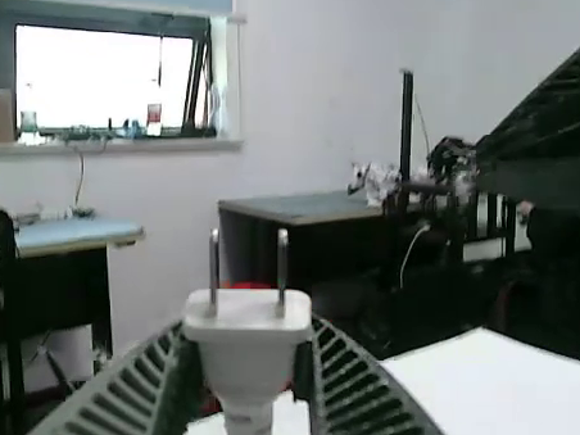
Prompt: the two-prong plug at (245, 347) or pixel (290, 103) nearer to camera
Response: two-prong plug at (245, 347)

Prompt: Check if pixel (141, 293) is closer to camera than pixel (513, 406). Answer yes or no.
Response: no

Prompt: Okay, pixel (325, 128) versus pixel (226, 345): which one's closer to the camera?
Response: pixel (226, 345)

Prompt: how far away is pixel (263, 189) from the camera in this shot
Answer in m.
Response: 2.19

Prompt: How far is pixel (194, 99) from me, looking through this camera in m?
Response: 2.05

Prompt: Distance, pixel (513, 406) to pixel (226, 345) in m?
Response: 0.50

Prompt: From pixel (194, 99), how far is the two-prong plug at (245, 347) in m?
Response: 2.01

